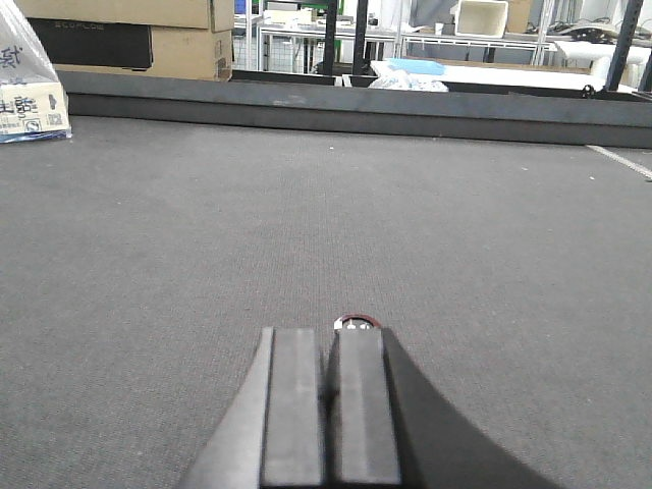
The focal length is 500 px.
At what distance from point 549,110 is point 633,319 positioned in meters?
0.591

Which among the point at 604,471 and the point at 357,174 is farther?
the point at 357,174

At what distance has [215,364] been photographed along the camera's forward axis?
1.124 feet

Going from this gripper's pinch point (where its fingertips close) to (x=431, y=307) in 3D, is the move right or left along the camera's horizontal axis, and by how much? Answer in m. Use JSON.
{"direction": "right", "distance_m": 0.088}

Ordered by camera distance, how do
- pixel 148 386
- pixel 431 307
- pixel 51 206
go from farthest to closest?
pixel 51 206, pixel 431 307, pixel 148 386

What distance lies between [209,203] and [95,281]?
19.5 centimetres

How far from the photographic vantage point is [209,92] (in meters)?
0.899

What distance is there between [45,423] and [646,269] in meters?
0.524

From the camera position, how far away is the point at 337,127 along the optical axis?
3.051 ft

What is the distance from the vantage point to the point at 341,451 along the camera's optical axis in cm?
7.7

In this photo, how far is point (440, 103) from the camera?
0.911 meters

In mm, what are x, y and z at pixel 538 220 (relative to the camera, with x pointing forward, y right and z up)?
(604, 254, 9)

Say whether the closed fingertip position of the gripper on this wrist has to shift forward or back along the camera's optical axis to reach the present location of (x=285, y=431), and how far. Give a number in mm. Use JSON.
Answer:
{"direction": "back", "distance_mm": 41}

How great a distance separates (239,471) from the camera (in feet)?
0.233

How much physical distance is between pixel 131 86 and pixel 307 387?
91.0 centimetres

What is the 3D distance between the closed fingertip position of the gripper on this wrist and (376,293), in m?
0.320

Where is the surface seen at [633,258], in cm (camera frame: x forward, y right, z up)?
(51.9, 31.4, -3.1)

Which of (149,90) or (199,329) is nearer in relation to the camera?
(199,329)

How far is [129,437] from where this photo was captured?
0.929 feet

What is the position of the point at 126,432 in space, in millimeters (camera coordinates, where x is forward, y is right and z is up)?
(286, -112, -115)

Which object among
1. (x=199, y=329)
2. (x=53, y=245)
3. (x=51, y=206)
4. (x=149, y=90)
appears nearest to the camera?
(x=199, y=329)

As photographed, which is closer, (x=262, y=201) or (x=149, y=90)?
(x=262, y=201)

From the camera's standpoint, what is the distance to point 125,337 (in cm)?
36.4

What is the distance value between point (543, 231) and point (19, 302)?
20.45 inches

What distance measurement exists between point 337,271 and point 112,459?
0.821 ft

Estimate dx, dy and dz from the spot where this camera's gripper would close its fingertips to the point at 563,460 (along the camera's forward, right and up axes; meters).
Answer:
(0.162, 0.133, -0.100)

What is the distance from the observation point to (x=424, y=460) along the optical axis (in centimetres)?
7.3
